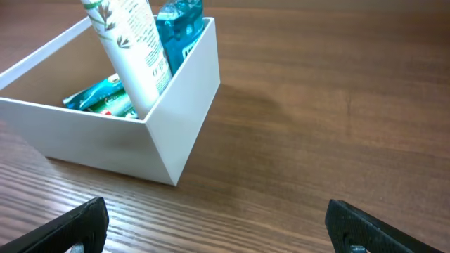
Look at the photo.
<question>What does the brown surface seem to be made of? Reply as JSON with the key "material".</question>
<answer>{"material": "wood"}</answer>
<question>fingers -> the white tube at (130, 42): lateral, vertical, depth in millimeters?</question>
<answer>70 millimetres left, 57 millimetres up and 109 millimetres forward</answer>
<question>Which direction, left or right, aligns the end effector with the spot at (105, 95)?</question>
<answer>left</answer>
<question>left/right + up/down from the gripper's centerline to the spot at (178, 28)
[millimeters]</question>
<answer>45 millimetres left and 65 millimetres up</answer>
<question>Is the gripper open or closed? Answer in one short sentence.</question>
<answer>The gripper is open.</answer>
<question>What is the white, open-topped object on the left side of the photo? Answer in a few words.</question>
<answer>A white open box</answer>
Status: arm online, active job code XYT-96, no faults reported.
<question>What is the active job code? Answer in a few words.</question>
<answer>XYT-96</answer>
